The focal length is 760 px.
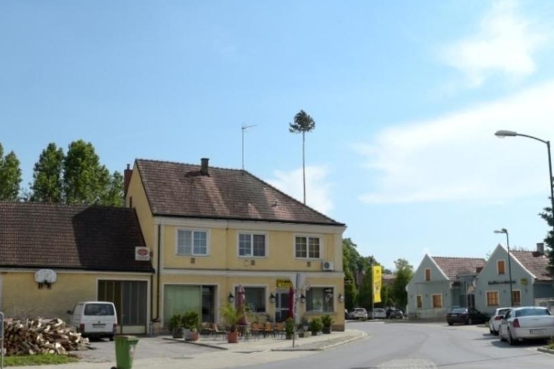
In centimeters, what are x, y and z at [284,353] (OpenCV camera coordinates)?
(27, 622, 2757)

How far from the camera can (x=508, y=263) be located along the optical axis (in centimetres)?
6685

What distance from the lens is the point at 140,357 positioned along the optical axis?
25.3m

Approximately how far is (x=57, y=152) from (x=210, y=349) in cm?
4322

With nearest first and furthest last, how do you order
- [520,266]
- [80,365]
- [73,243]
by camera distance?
[80,365] → [73,243] → [520,266]

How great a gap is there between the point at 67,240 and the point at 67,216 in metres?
2.31

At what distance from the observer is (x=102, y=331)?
30.9 m

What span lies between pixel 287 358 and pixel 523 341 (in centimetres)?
1126

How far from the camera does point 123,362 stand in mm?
19855

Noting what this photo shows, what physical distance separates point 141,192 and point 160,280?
18.6 ft

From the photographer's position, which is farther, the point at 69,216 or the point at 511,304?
the point at 511,304

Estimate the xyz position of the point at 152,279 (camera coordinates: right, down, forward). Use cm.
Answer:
(-623, 477, 3760)

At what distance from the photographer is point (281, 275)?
41.5 m

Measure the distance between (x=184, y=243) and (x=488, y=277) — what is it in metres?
42.7

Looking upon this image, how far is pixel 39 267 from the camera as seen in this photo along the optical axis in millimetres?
34696

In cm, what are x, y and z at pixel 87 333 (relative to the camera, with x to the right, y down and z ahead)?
(-776, 610, 3069)

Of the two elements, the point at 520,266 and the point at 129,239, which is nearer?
the point at 129,239

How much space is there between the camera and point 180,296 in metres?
38.4

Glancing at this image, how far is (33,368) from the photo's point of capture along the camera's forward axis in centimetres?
2087

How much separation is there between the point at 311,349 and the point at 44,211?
675 inches

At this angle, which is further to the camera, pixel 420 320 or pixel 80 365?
pixel 420 320

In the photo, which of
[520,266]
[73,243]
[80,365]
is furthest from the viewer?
[520,266]

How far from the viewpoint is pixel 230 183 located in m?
43.8
